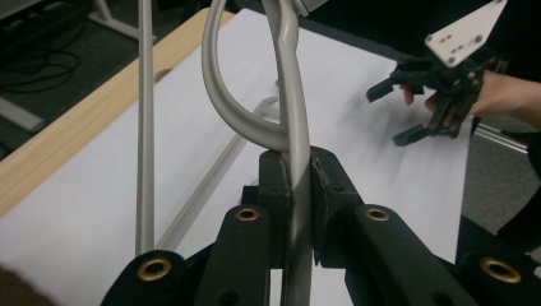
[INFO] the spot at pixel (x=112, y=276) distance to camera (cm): 31
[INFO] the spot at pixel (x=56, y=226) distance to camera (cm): 33
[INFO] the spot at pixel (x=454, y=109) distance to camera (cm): 35
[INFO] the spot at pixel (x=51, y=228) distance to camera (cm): 33
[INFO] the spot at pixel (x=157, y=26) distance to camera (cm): 167
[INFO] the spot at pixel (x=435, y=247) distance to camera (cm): 34
